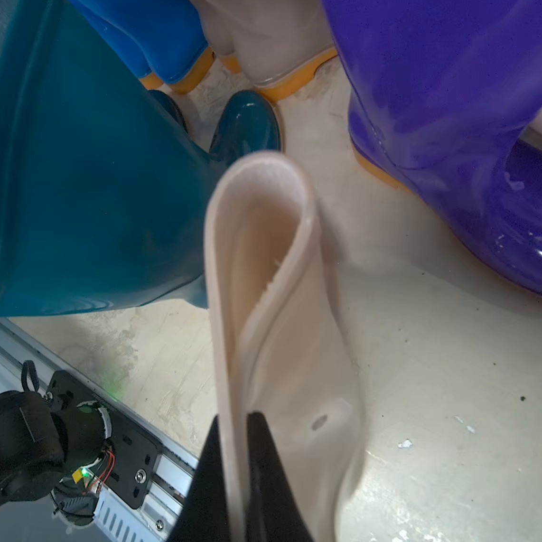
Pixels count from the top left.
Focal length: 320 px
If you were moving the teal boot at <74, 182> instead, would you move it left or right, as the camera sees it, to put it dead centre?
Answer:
right
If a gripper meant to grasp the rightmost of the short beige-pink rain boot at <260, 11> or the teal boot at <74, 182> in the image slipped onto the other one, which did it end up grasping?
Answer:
the teal boot
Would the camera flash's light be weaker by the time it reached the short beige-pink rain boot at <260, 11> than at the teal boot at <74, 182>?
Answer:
yes
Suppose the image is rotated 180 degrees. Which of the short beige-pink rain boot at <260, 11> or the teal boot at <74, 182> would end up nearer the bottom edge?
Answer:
the short beige-pink rain boot
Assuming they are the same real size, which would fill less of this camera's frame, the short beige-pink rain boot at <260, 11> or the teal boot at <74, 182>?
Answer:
the short beige-pink rain boot
